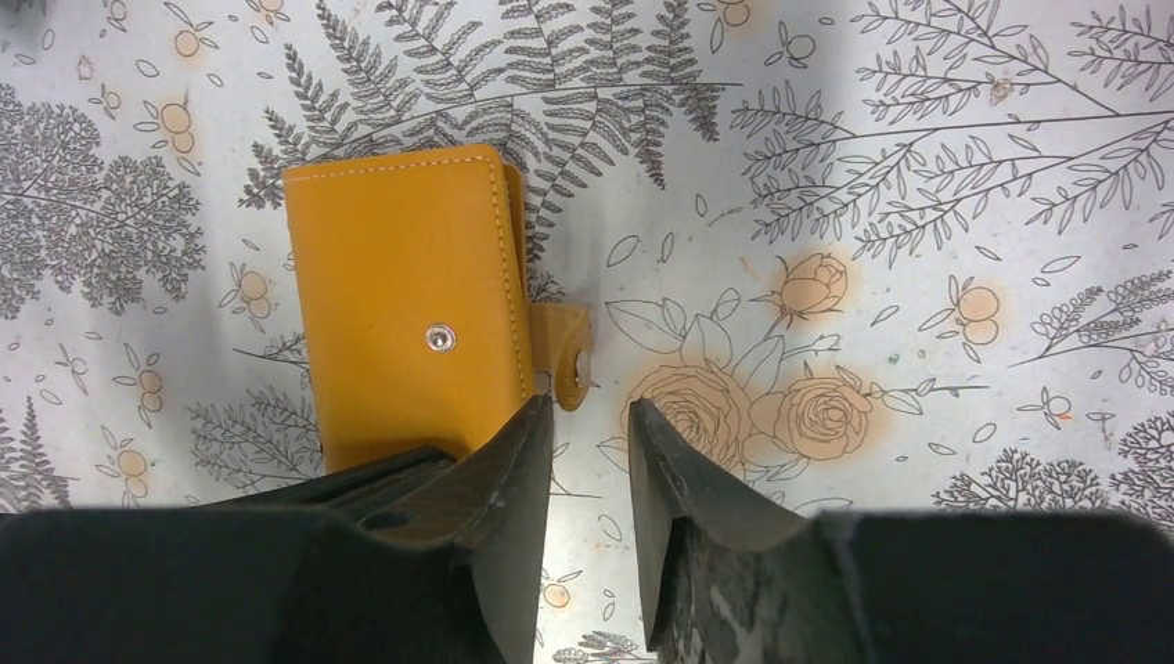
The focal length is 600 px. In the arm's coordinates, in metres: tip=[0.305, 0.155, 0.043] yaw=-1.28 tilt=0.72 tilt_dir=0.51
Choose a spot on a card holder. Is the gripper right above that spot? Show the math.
Card holder: at (429, 339)
Spot straight below the gripper: (614, 375)
Offset right in the image ≈ -0.049 m
Offset up in the image ≈ 0.015 m
Image right, in the arm's axes = (cos(yaw), sin(yaw)) = (cos(-1.28), sin(-1.28)) = (0.287, -0.958)
Image up, in the arm's axes = (-sin(yaw), cos(yaw)) = (0.958, 0.287)
Move = offset right · image right + offset up · image up = -0.049 · (0.287, -0.958) + 0.015 · (0.958, 0.287) = (0.000, 0.051) m
Target = tip + move = (0.305, 0.155) + (0.000, 0.051) = (0.305, 0.206) m
Distance to move = √(0.000² + 0.051²) = 0.051 m
Lined up (within 0.02 m)? 0.051 ≥ 0.02, so no
